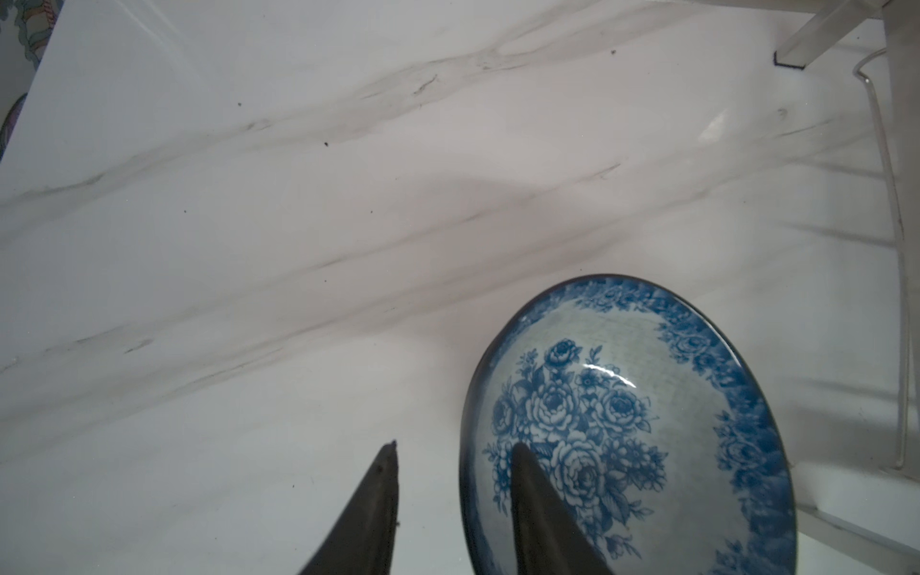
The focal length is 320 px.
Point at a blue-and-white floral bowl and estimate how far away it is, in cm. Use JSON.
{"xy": [611, 380], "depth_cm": 14.4}
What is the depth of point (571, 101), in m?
0.21
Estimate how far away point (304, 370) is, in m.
0.18
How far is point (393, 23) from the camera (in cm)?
22.1
